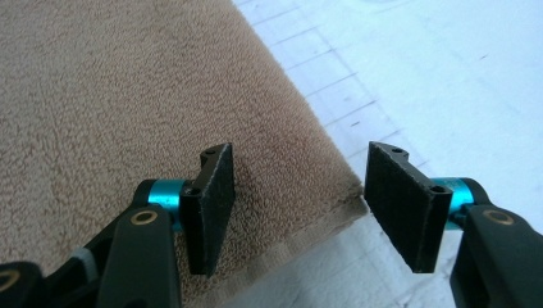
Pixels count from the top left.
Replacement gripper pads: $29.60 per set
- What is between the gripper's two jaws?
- A corner of the cloth
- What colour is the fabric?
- Brown or tan
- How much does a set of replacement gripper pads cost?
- $29.60
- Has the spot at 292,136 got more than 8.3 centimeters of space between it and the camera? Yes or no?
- Yes
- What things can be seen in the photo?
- A towel-like cloth, a pale surface with grid lines, and a gripper
